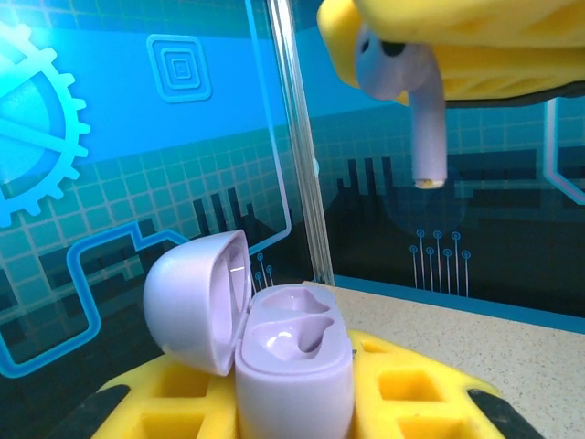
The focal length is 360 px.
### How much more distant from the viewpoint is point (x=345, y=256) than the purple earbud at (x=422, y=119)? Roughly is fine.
about 87 centimetres

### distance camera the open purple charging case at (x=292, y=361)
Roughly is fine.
about 5 centimetres

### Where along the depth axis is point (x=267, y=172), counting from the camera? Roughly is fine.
about 82 centimetres

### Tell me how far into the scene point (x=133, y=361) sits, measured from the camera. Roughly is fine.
about 60 centimetres

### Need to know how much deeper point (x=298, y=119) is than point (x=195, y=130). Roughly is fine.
about 17 centimetres

